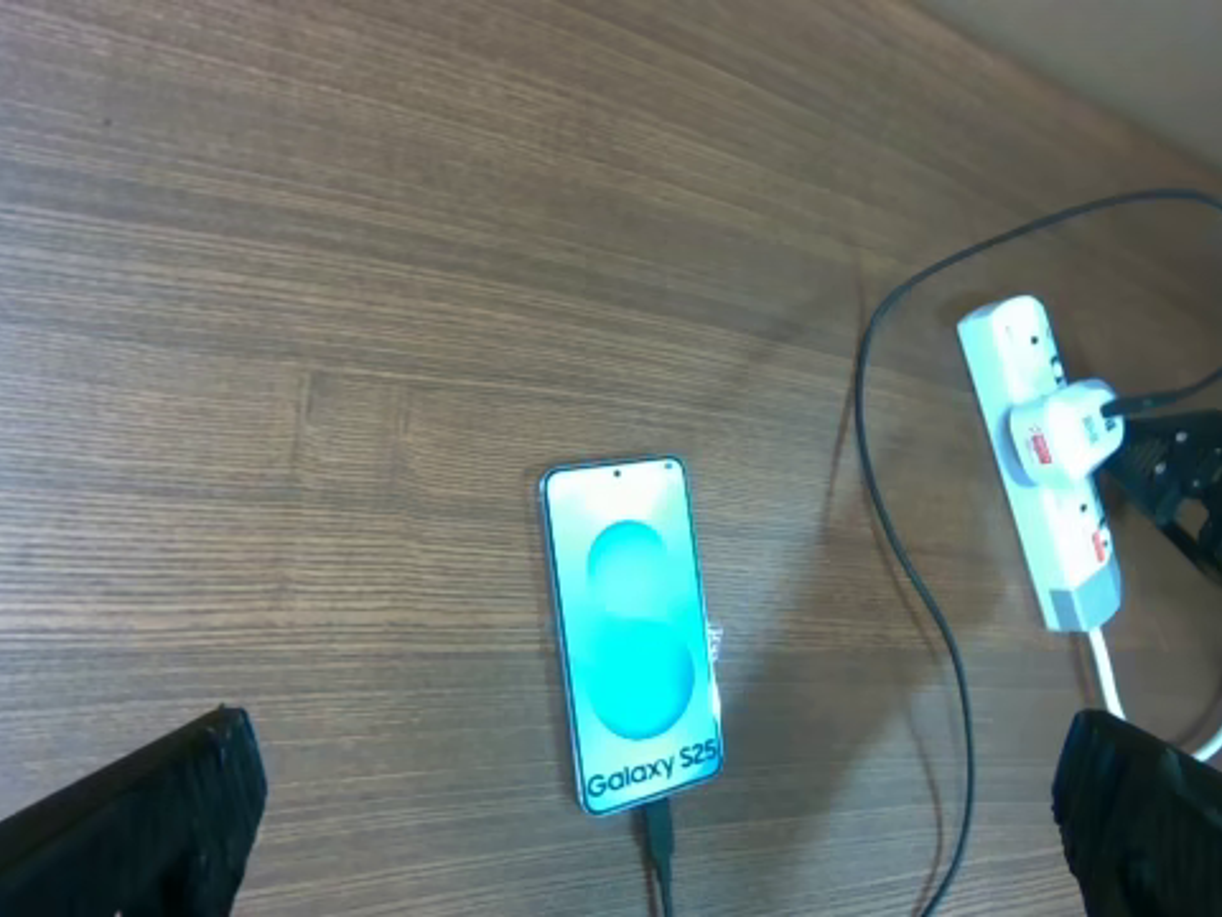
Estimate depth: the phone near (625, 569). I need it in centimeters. 36 cm
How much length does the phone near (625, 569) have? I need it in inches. 6 in
